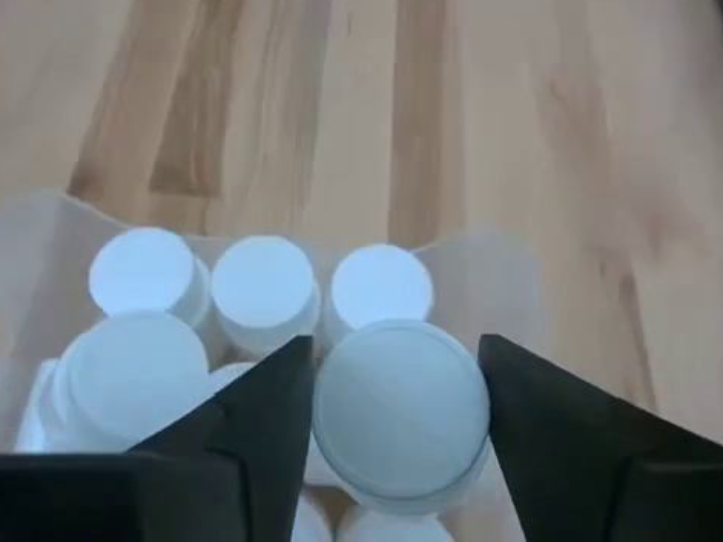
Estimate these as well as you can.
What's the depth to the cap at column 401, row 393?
0.096 metres.
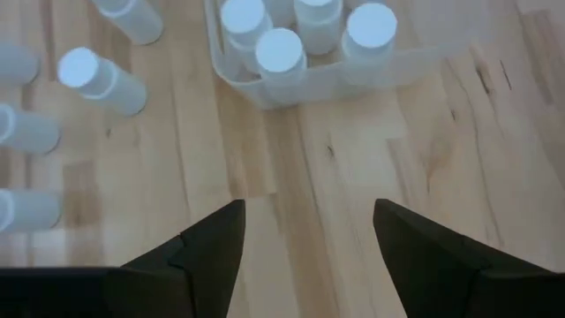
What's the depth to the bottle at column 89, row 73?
0.235 metres.
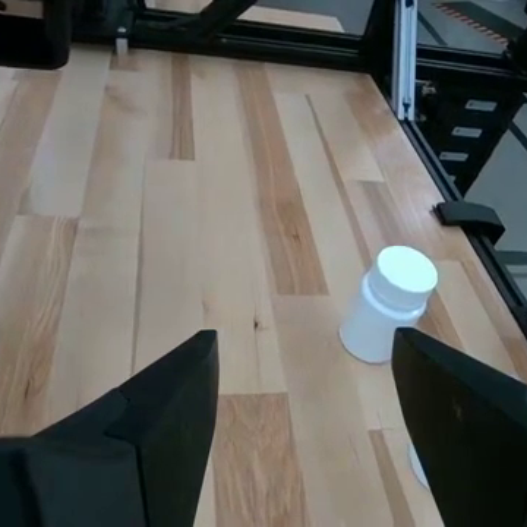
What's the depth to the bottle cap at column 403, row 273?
0.264 metres.
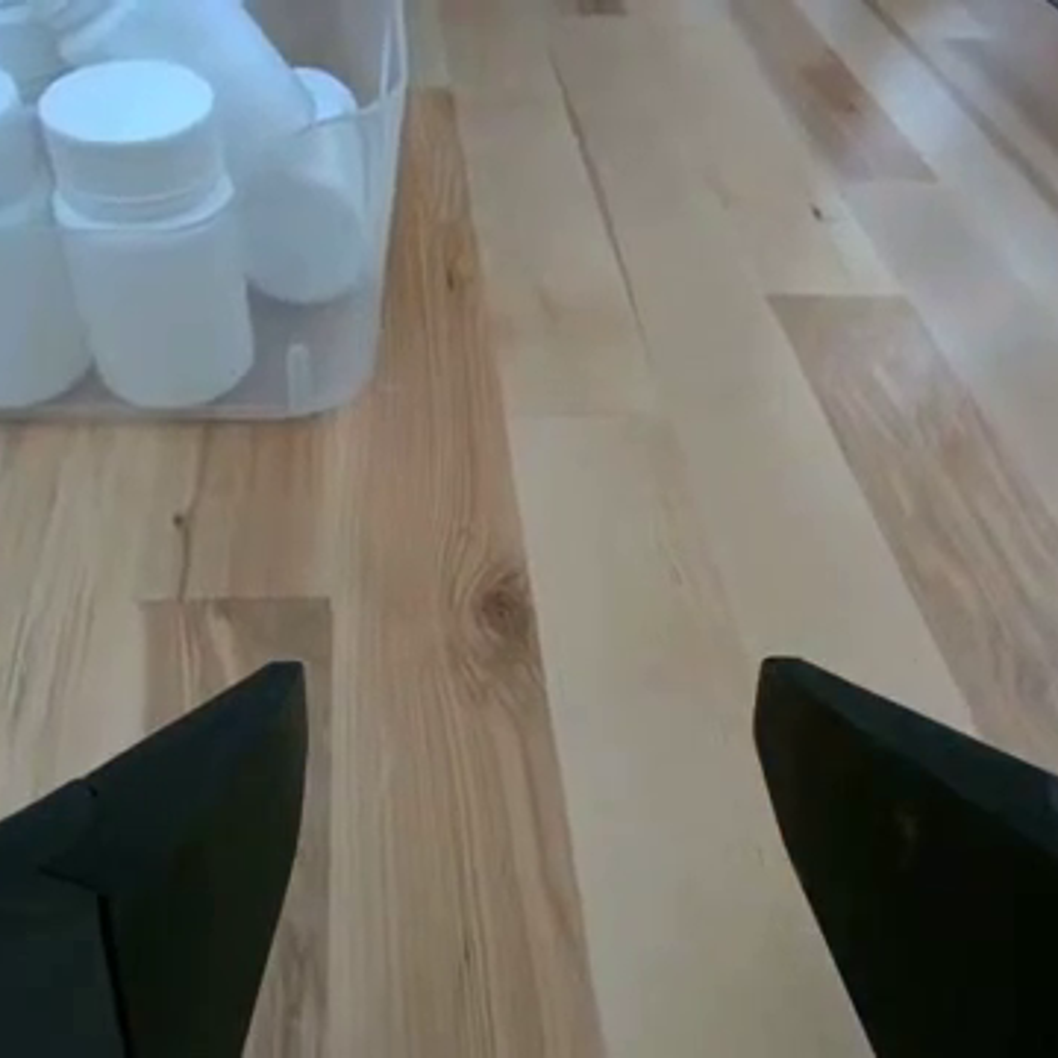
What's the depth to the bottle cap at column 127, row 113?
0.192 metres.
